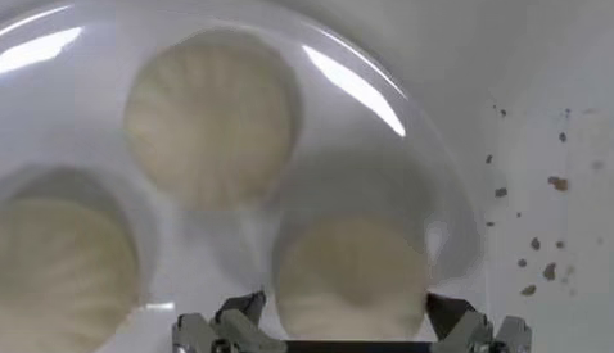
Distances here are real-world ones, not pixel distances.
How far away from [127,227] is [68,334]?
0.058 m

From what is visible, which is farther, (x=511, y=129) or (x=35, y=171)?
(x=511, y=129)

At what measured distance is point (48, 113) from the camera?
0.218 m

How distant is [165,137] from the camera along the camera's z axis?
0.219 metres

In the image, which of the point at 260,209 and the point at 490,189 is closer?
the point at 260,209

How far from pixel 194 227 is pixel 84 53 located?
0.101 metres

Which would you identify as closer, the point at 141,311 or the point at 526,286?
the point at 141,311

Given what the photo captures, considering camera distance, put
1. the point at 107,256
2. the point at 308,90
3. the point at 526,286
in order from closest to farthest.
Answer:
the point at 107,256 → the point at 308,90 → the point at 526,286

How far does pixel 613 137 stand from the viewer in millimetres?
276

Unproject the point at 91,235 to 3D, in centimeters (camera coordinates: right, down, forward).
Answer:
(-10.4, 2.9, 20.8)

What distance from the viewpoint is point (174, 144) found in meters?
0.219

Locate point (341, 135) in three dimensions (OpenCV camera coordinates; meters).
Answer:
(0.019, -0.022, 0.238)

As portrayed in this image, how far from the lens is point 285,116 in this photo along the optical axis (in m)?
0.230

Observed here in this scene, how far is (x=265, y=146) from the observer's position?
22.6 centimetres

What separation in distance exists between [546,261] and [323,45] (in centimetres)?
19.4

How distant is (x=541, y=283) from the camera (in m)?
0.263

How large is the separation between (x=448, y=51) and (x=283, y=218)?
14.4cm

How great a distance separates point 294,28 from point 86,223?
141mm

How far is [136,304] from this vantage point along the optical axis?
22.6 cm

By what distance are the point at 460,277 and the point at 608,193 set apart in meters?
0.128

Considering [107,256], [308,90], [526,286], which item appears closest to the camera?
[107,256]

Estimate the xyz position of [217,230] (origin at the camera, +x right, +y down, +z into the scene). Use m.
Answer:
(-0.049, 0.030, 0.233)

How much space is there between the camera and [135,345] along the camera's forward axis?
8.87 inches
